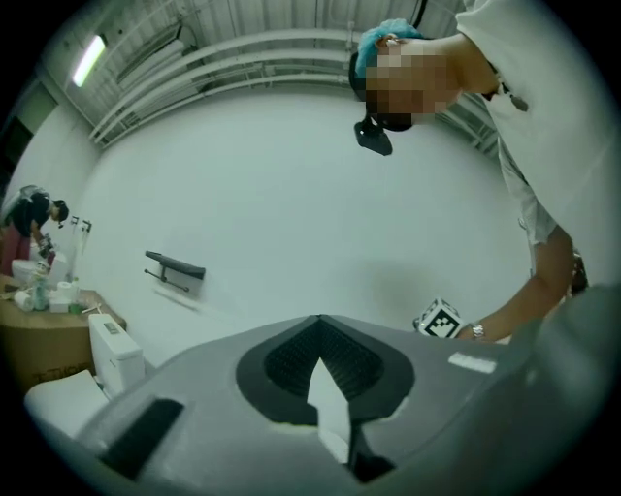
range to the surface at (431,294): 509 mm
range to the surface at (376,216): 592 mm
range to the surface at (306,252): 540 mm
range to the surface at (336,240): 556 mm
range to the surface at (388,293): 509 mm
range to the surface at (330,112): 814 mm
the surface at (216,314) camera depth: 463 mm
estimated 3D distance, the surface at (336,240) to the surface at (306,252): 123 mm
